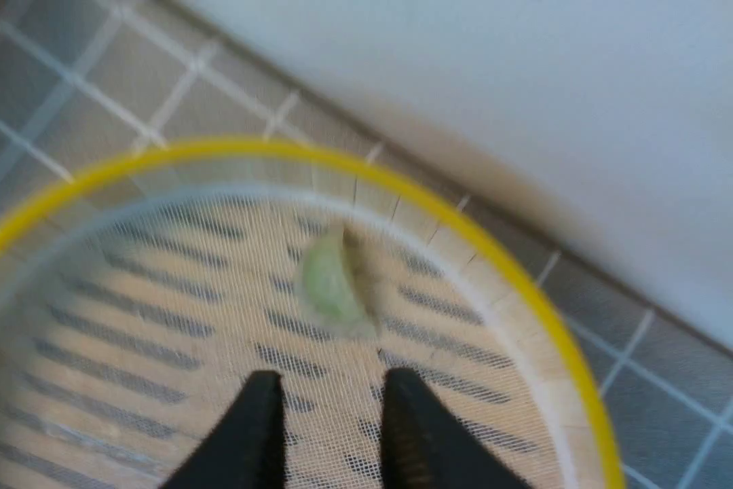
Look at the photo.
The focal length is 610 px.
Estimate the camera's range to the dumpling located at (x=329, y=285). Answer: roughly 0.268 meters
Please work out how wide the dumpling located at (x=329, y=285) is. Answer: roughly 0.024 meters
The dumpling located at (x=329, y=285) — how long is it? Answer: roughly 0.044 meters
